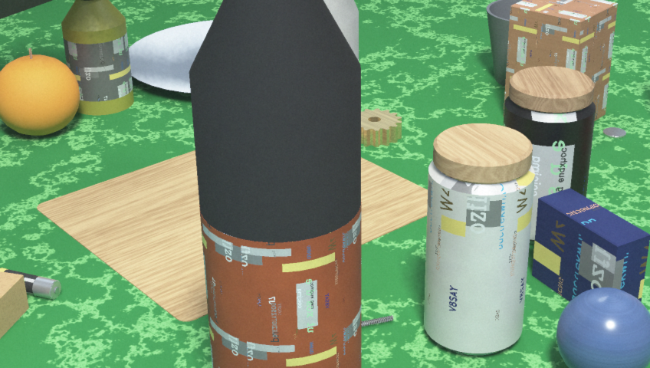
Prompt: Find the distance between the jar seen at (x=477, y=238) and the camera.
Response: Looks like 26.5 inches.

Prompt: Distance of the coin seen at (x=614, y=133) from the lens?
Response: 40.4 inches.

Prompt: Tell me if the bolt seen at (x=377, y=320) is beyond 60 inches from the camera. Yes or no?
Response: no

Prompt: distance camera the box seen at (x=586, y=247)
Response: The depth is 29.2 inches.

